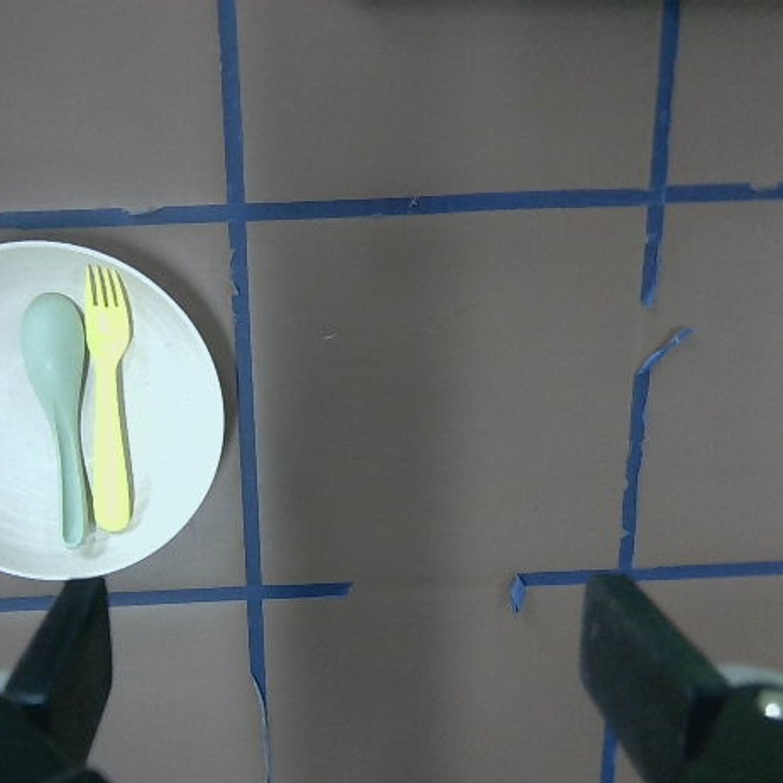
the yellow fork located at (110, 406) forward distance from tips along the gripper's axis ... 29.9 centimeters
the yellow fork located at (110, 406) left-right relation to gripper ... left
